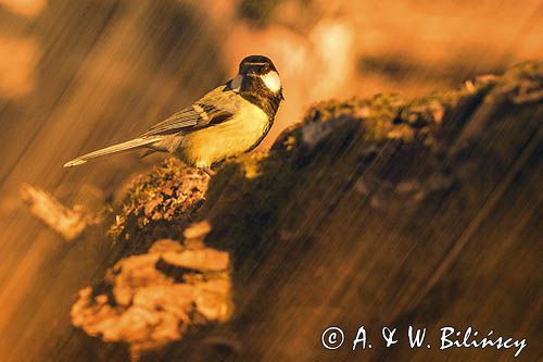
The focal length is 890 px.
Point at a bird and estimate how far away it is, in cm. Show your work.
Location: (214, 121)
Opposite edges: (64, 166), (281, 88)
Apparent span = sqrt((281 - 64)^2 + (166 - 88)^2) = 231 px
True span: about 12.5 cm
Depth = focal length * true span / apparent span = 890 * 12.5 / 231 = 48.2 cm
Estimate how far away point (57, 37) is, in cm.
45.3
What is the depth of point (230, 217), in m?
0.362
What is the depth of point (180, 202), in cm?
39.7
